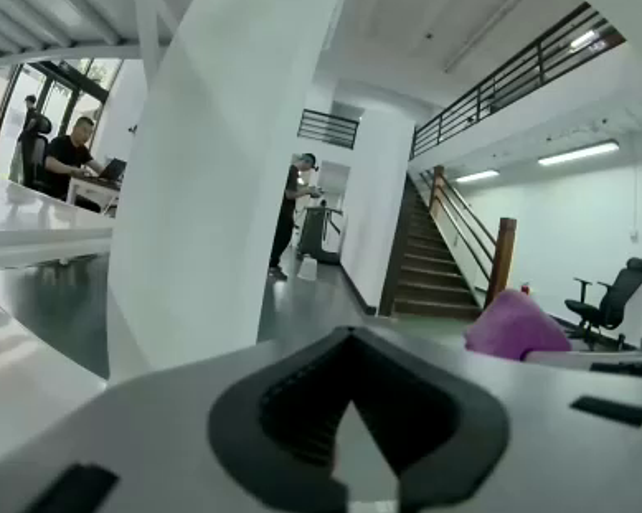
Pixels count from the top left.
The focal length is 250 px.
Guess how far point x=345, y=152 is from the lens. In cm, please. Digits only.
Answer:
510.3
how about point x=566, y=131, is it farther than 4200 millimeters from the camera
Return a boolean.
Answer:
False
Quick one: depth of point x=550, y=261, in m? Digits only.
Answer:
2.662
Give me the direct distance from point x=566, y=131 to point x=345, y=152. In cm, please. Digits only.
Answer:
412.8
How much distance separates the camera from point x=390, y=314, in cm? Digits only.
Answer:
241.0
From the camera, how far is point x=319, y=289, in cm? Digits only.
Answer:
296.6
